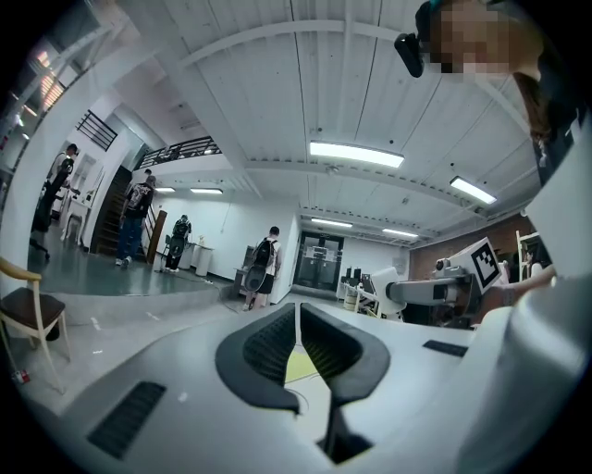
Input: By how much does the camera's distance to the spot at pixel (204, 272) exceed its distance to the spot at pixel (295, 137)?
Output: I'd say 1.20 m.
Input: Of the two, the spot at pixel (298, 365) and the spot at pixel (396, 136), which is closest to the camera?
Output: The spot at pixel (298, 365), by the look of it.
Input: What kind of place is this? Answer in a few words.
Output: A large indoor workspace
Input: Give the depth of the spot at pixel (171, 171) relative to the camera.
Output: The spot at pixel (171, 171) sits about 2.92 m away.
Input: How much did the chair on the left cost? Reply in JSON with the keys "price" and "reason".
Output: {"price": null, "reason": "The photo doesn't show what the chair cost."}
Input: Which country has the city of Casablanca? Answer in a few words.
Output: Morocco
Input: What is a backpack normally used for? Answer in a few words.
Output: Carrying belongings on your back
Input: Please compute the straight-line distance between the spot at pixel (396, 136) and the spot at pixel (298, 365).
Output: ~2.51 m
